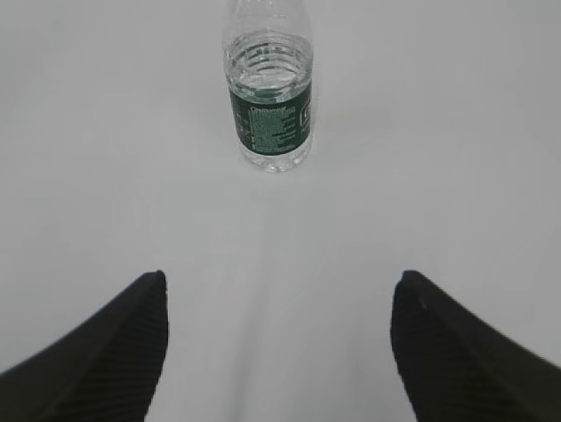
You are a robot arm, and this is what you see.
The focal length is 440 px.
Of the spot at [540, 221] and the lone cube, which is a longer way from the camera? This photo doesn't show any lone cube.
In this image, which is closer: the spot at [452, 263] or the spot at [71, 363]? The spot at [71, 363].
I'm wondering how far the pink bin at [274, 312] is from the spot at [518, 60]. No pink bin in view, so I can't say.
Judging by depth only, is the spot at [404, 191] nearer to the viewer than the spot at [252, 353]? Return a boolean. False
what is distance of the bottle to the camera The bottle sits about 27.2 cm away.
